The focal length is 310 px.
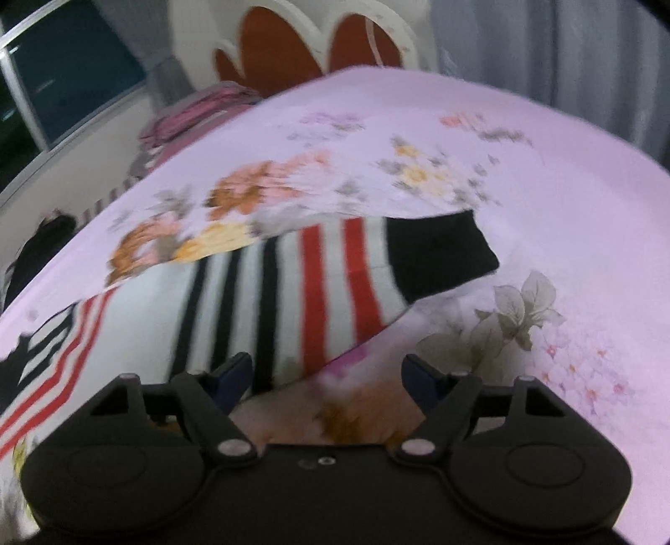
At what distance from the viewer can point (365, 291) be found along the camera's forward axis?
0.692ft

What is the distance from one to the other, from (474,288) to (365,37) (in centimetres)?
82.6

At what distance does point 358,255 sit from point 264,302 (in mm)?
77

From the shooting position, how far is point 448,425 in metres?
0.06

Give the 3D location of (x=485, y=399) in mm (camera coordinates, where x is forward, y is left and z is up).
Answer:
(79, -46, -33)

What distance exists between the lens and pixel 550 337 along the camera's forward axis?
15.6 cm

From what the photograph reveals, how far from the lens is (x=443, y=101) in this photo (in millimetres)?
378

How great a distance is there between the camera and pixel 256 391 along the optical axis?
187 millimetres

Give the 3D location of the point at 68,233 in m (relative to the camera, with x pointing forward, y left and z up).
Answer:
(1.028, 1.162, 0.231)

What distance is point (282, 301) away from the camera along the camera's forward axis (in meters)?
0.22

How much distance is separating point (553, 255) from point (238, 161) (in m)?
0.40

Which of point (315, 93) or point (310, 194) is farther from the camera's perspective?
point (315, 93)

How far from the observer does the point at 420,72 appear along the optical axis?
1.590ft

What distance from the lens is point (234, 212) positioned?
32.6 centimetres

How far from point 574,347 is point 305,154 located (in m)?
0.34

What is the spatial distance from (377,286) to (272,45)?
1.23 m

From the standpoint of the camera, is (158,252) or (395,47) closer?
(158,252)

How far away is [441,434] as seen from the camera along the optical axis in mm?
60

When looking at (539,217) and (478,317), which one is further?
(539,217)

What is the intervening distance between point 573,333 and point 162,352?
0.29 m

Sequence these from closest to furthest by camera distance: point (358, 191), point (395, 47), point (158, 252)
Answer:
point (358, 191) < point (158, 252) < point (395, 47)

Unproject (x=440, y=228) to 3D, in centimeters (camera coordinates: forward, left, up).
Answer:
(22.6, -8.6, 4.4)

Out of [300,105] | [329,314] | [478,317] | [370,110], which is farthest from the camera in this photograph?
[300,105]
